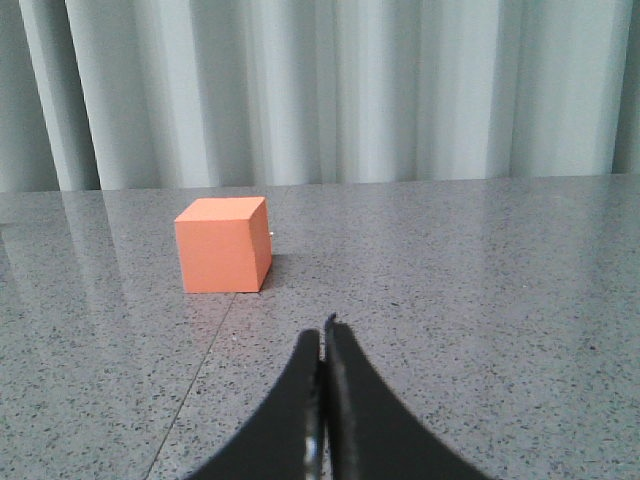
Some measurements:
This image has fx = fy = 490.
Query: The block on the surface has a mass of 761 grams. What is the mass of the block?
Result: 761 grams
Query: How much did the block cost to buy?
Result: I can't tell its price from a photo.
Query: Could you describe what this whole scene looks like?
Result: An orange block sits on a speckled grey surface, with a pale, vertically rippled backdrop behind it. A dark, pointed shape, probably part of the gripper, reaches up from the bottom edge of the view.
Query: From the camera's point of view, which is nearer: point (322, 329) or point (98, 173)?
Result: Depth-wise, of point (322, 329) and point (98, 173), the nearer is point (322, 329).
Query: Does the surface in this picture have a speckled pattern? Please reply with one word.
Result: Yes
